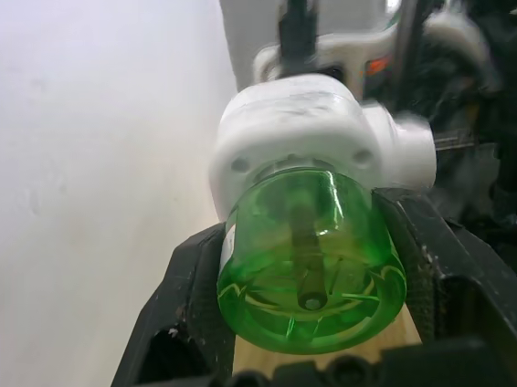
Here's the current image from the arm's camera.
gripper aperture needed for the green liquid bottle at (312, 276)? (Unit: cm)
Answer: 3.9 cm
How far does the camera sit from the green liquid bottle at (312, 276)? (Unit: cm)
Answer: 8.0 cm
